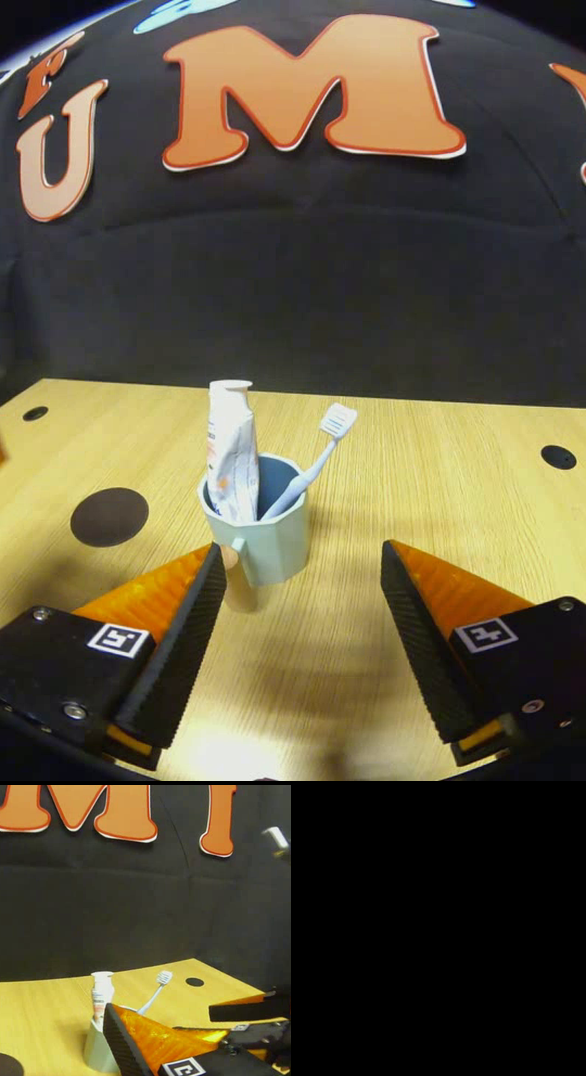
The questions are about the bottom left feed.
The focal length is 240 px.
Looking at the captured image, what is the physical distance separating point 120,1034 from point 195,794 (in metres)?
0.708

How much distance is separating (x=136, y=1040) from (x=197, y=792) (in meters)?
0.721

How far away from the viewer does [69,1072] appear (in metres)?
0.298

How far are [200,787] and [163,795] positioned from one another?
163mm

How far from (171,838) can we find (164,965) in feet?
1.436

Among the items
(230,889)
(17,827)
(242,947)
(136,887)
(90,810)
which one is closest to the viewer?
(17,827)

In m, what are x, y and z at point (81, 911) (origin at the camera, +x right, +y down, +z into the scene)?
(-0.150, -0.052, 0.534)

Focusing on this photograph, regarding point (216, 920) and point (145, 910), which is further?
point (216, 920)

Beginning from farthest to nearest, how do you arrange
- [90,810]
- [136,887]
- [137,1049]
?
[136,887] → [90,810] → [137,1049]

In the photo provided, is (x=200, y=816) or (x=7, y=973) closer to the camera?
(x=7, y=973)

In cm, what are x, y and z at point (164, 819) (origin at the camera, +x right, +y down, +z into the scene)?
(7.6, -32.0, 56.1)

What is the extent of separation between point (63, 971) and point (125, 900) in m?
0.263

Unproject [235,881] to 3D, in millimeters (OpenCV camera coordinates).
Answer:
(350, -185, 817)

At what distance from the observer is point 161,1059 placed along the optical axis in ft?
0.318

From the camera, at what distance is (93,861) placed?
1.649 ft

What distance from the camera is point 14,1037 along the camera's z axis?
337 mm

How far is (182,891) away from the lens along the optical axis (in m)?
0.684

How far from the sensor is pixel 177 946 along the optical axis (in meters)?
0.772

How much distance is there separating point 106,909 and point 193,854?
320mm

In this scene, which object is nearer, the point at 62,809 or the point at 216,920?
the point at 62,809

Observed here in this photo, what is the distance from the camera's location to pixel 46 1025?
1.302ft

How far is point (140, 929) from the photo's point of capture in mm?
653

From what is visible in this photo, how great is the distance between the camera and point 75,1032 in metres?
0.403
